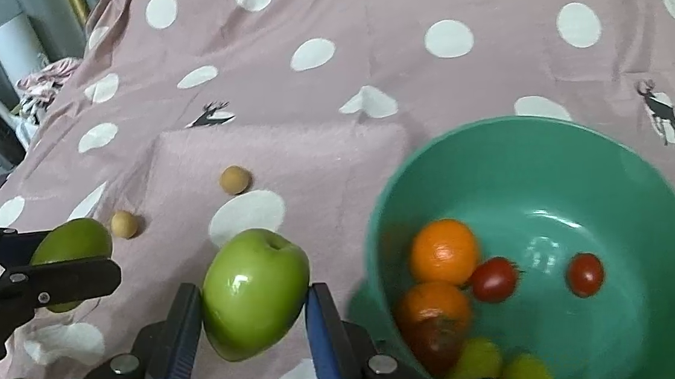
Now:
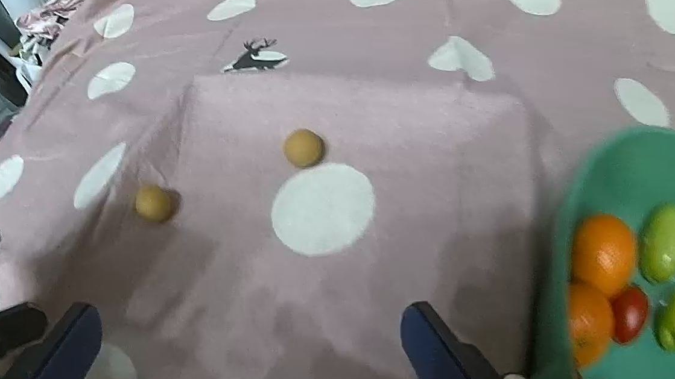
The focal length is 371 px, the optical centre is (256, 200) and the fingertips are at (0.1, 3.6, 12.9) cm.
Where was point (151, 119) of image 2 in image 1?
[126, 164]
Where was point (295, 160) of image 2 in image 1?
[229, 189]
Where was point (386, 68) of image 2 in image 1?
[307, 117]
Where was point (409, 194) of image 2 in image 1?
[310, 205]
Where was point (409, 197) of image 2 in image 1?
[309, 208]
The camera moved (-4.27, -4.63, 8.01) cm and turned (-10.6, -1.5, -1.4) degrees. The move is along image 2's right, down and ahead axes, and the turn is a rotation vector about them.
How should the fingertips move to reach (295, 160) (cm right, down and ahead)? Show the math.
Match in image 1: (229, 189)
Lens distortion: small
Corrected for the turn = (229, 189) rotated by (10.6, 1.5, 1.4) degrees = (239, 119)
Shift in x = 239 − 295 = -56 px
Pixels from centre = 239 − 256 = -17 px
Depth = (focal length × move right − pixels from centre × move ahead) ÷ shift = (371 × (-4.27) − (-17) × 8.01) ÷ (-56) = (-1584.17 − (-136.17)) ÷ (-56) = -1448 ÷ (-56) = 25.9 cm
Right of the camera = (x − centre x) × depth ÷ focal length = (295 − 256) × 25.9 ÷ 371 = 2.7 cm
Down from the camera = (y − centre y) × depth ÷ focal length = (160 − 200) × 25.9 ÷ 371 = -2.8 cm
Offset = (right, down, depth) − fingertips = (2.7, -2.8, 25.9) − (0.1, 3.6, 12.9) = (2.6, -6.4, 13.0) cm
Between the fingers? no
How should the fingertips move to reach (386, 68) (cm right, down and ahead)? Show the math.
Match in image 1: (307, 117)
Lens distortion: too large to triangulate
Depth ≈ 29.0 cm
Right of the camera ≈ 11.1 cm
Down from the camera ≈ -11.4 cm
Offset = (right, down, depth) − fingertips = (11.1, -11.4, 29.0) − (0.1, 3.6, 12.9) = (11.0, -15.0, 16.1) cm
Between the fingers? no
